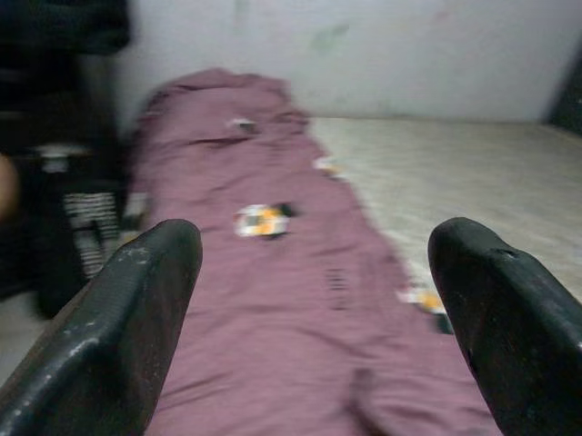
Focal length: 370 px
How far is the point at <397, 317> from me, looking through this camera in m?
Answer:
0.558 m
How far does the camera sit from the point at <89, 291> in m?
Answer:
0.063 m
How far does the camera sit from the point at <125, 265> in m?
Answer:
0.070 m
Report the depth value at the point at <383, 361>. Answer in m.
Answer:
0.497 m
